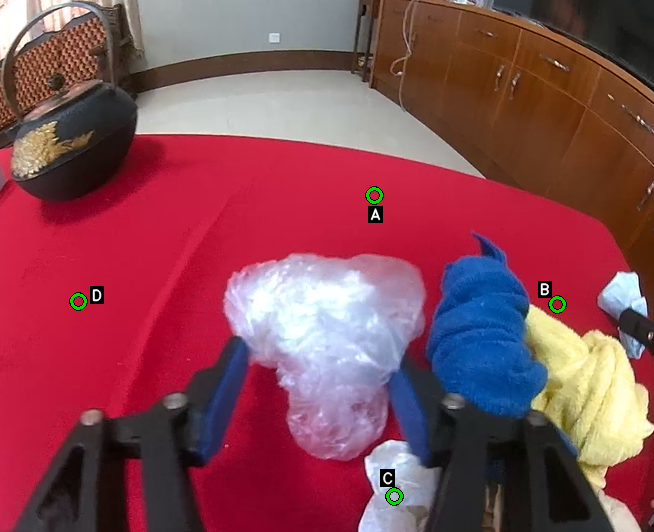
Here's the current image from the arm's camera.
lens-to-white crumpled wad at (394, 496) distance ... 3.0 inches.
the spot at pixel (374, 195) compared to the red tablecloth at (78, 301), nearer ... The red tablecloth at (78, 301).
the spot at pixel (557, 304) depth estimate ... 6.9 inches.
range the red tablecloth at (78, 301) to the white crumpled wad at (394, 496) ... 8.1 inches.
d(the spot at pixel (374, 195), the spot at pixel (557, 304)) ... 6.8 inches.
